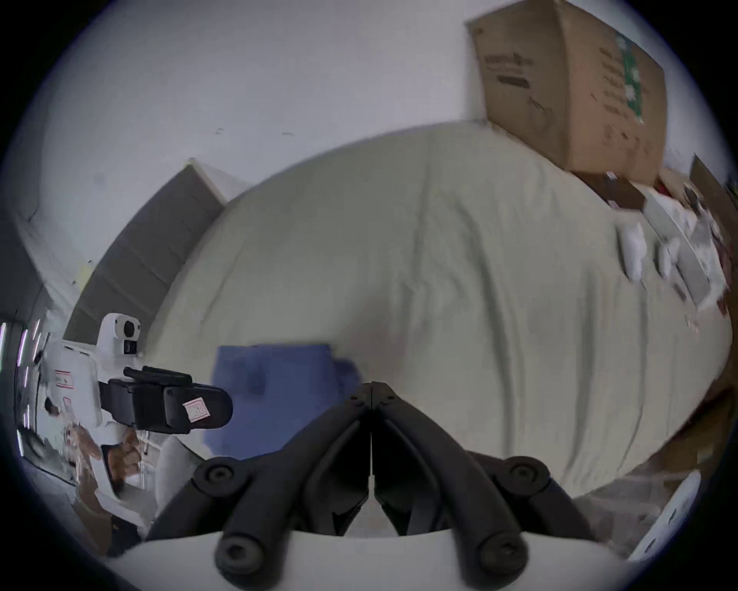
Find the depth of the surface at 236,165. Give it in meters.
0.906
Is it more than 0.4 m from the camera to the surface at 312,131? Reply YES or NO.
YES
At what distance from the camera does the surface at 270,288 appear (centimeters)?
39.8
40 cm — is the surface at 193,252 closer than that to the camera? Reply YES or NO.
NO
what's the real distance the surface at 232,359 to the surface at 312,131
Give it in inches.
39.4
